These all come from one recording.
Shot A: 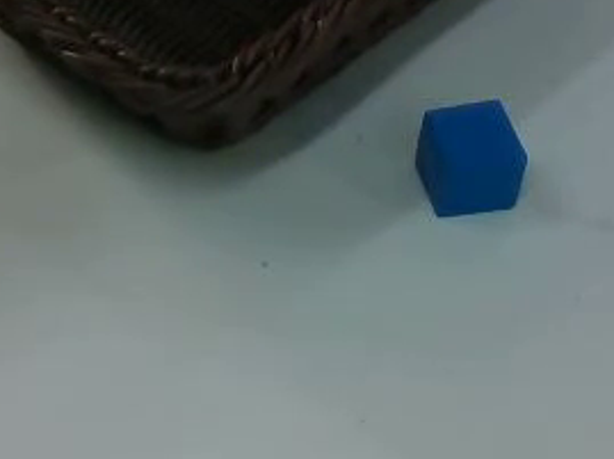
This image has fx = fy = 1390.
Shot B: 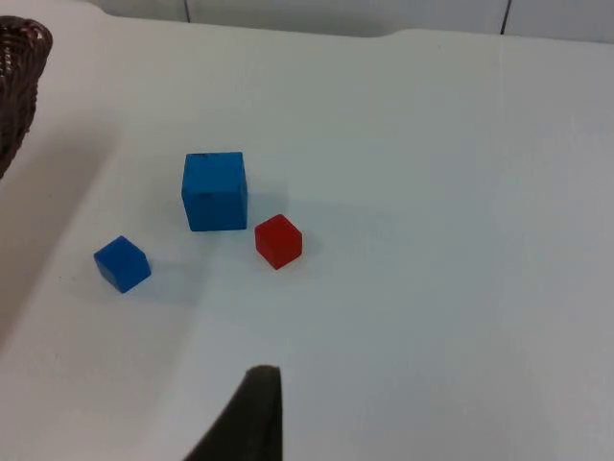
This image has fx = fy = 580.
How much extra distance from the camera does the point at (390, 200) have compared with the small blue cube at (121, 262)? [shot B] 0.073 m.
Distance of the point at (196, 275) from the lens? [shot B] 0.487 m.
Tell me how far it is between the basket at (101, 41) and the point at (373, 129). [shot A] 0.119 m.
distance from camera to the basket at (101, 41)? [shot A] 0.469 m.
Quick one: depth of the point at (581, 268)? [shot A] 0.497 m.
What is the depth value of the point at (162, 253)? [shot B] 0.504 m.
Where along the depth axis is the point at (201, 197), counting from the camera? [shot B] 0.484 m.
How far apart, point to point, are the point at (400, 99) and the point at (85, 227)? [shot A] 0.135 m.
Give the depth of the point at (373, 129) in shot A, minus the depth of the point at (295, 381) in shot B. 0.116 m.
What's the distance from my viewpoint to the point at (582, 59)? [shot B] 0.671 m.
